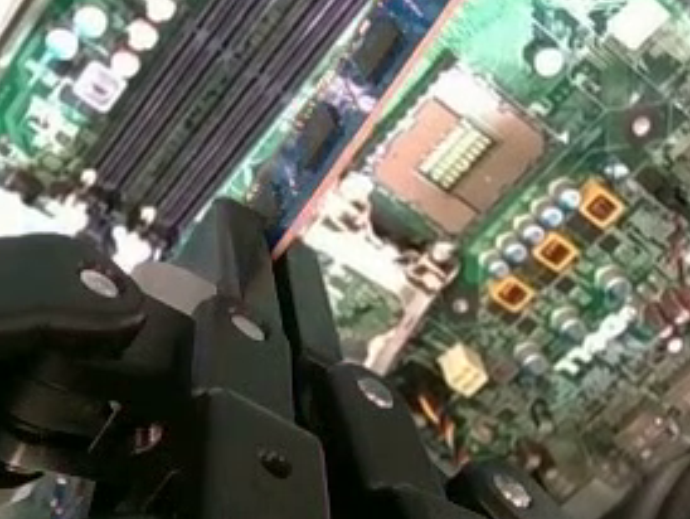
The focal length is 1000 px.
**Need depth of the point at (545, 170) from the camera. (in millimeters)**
In camera coordinates, the point at (545, 170) has a depth of 304 millimeters.

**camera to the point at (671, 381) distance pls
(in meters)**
Measured from the camera, the point at (671, 381) is 0.347 meters away.

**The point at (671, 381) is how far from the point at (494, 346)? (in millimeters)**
The real-world distance between the point at (494, 346) and the point at (671, 381) is approximately 62 millimeters.

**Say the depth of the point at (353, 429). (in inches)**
The estimated depth of the point at (353, 429) from the camera is 4.6 inches.

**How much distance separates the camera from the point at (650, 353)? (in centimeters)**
Seen from the camera, the point at (650, 353) lies at a depth of 34.3 centimeters.

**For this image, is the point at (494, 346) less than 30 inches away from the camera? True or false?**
True.

